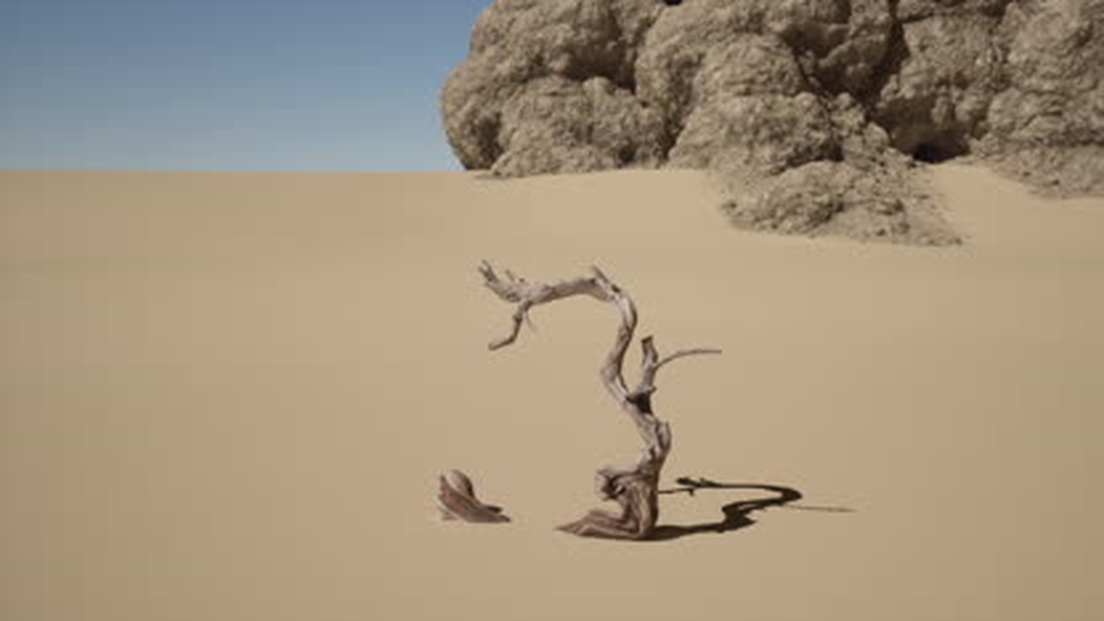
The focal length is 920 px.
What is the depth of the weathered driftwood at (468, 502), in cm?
392.0
